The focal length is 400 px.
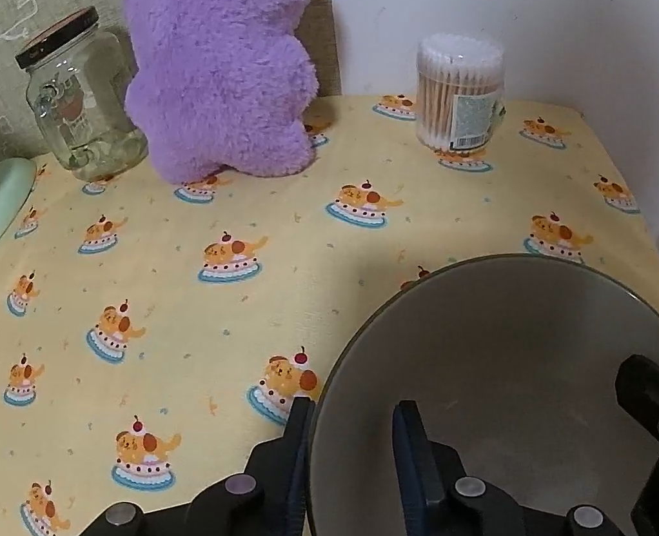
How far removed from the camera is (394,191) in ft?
0.770

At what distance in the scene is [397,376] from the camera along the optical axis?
4.60 inches

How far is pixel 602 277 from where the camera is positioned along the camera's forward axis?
10.7cm

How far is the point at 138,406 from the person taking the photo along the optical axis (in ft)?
0.569

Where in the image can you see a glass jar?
(80,102)

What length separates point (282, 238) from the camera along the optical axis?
0.732 feet

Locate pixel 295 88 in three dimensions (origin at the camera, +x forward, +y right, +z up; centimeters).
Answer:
(21.5, -2.1, 10.5)

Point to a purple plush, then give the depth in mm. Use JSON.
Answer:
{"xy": [219, 51], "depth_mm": 191}

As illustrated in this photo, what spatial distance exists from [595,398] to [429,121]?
199 millimetres

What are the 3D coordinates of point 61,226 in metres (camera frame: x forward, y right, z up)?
(0.269, -0.218, 0.039)

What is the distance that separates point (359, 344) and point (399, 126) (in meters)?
0.216

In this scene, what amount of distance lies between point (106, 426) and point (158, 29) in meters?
0.221

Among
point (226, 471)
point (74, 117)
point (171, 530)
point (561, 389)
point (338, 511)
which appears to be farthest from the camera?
point (74, 117)

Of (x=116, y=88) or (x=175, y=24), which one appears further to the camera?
(x=116, y=88)

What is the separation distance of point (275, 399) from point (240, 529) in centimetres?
10.6

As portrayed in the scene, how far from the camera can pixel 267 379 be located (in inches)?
6.88

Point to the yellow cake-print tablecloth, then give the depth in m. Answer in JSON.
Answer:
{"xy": [155, 277], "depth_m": 0.221}

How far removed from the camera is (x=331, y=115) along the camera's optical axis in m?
0.293

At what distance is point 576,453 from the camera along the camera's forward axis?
0.373 ft

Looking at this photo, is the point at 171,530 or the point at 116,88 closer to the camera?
the point at 171,530
